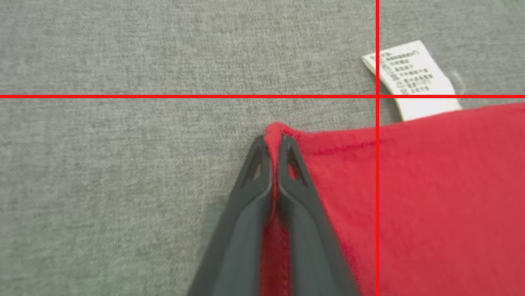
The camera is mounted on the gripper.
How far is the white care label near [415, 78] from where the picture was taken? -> 4.0 inches
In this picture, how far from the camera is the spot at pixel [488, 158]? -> 3.8 inches
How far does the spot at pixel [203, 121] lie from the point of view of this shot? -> 3.6 inches
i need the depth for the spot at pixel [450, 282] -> 3.2 inches
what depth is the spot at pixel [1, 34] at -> 3.8 inches
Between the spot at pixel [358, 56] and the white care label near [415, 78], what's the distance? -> 0.9 inches
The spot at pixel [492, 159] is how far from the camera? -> 3.8 inches
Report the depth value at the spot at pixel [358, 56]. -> 4.1 inches
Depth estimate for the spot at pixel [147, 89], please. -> 3.7 inches
